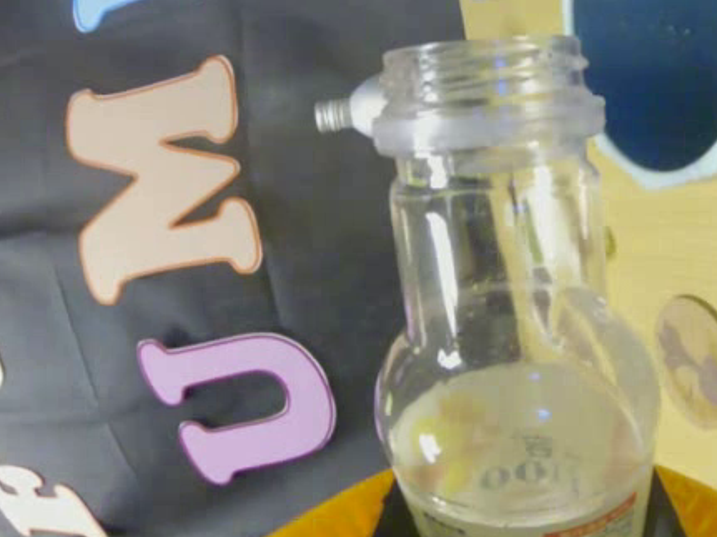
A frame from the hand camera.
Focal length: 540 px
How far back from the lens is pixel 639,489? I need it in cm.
9.6
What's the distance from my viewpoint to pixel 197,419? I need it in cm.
82.0
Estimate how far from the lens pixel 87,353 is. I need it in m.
0.818
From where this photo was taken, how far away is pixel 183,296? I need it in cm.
79.2
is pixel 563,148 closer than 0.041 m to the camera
no
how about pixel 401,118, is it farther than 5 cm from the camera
yes
